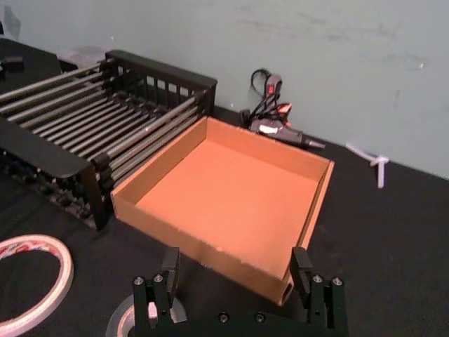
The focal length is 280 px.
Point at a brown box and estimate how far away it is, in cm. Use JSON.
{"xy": [231, 196], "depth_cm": 35.5}
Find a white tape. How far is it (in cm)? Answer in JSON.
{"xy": [36, 243], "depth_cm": 27.1}
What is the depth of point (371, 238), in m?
0.325
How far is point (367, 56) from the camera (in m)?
0.382
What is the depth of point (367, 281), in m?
0.281
